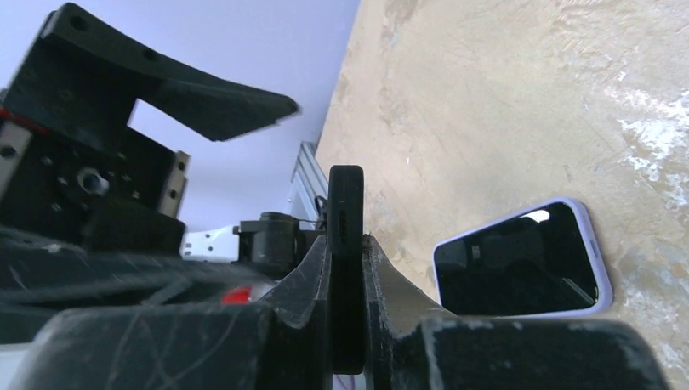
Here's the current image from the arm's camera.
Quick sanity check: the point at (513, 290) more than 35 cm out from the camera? no
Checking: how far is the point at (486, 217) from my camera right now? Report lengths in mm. Roughly 311 mm.
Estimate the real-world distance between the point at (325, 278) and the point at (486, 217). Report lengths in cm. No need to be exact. Somewhere around 25 cm.
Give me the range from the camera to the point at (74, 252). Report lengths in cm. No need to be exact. Estimated at 15 cm.
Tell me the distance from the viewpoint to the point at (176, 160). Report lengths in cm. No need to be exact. I'd estimate 23 cm.
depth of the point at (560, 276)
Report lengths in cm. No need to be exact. Around 24 cm.
